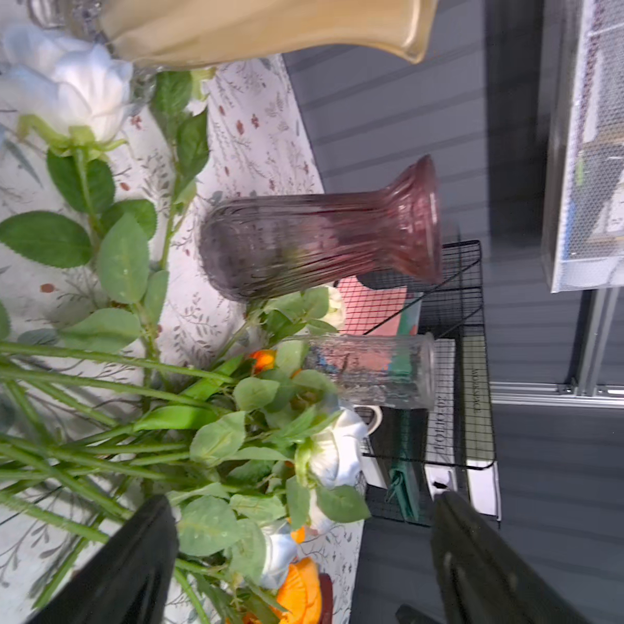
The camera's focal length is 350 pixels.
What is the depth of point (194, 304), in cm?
33.4
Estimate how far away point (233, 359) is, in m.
0.323
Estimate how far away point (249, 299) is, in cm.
37.3
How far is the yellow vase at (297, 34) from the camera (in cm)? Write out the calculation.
True span: about 20.1 cm
Edges: (105, 34), (429, 34)
Apparent span = 429 - 105 = 324 px
Depth = focal length * true span / apparent span = 350 * 20.1 / 324 = 21.7 cm
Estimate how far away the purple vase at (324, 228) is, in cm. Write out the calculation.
True span: about 21.3 cm
Edges: (200, 241), (437, 218)
Apparent span = sqrt((437 - 200)^2 + (241 - 218)^2) = 238 px
Depth = focal length * true span / apparent span = 350 * 21.3 / 238 = 31.3 cm
